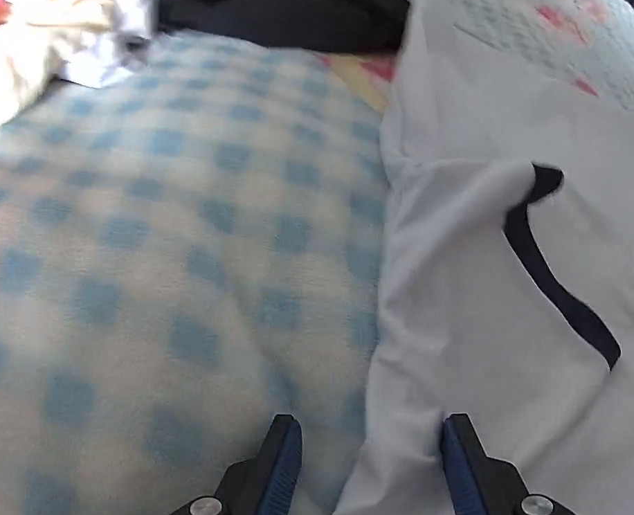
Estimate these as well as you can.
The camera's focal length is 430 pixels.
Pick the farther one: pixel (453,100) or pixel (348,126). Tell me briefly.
Pixel (453,100), I'd say.
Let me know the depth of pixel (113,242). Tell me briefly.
12.5 centimeters from the camera.
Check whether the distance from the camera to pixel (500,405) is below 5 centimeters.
No.
